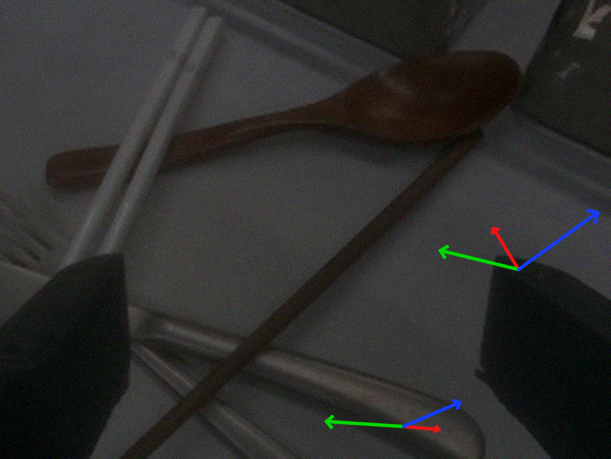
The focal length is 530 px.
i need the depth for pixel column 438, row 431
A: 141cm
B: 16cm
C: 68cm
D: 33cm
B
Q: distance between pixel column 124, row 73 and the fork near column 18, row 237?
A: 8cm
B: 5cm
A
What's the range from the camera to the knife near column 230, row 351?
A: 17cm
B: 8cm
A
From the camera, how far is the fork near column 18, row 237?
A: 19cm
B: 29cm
A
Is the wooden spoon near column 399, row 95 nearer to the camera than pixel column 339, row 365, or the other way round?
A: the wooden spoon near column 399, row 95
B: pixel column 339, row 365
B
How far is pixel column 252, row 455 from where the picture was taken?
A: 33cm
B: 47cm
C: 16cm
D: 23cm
C
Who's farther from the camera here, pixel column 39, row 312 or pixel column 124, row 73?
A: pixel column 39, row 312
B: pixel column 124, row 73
B
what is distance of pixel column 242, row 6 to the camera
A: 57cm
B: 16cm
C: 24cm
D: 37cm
C
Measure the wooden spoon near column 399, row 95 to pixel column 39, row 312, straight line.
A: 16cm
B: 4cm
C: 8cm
A
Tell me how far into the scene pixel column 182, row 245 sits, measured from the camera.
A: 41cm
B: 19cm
B
